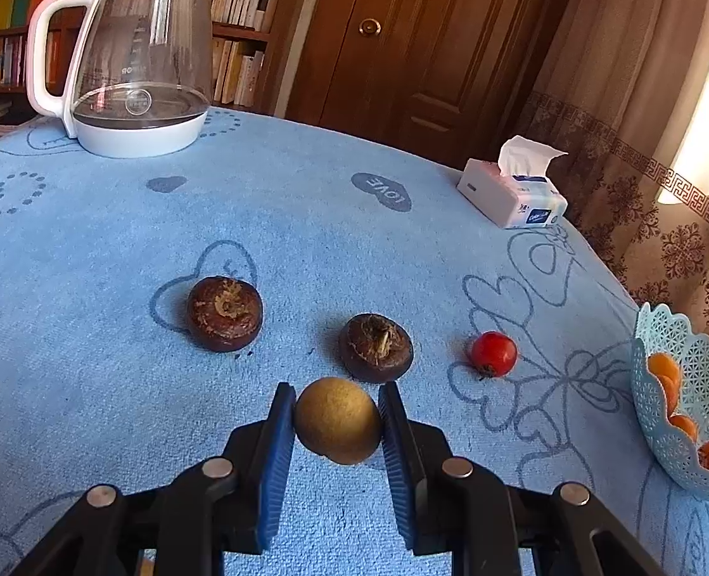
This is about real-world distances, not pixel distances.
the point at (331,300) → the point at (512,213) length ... 27.4 centimetres.
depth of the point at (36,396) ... 12.5 centimetres.
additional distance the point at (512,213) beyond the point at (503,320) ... 13.0 centimetres.
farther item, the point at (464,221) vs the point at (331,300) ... The point at (464,221).
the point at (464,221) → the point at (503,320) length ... 15.1 centimetres.
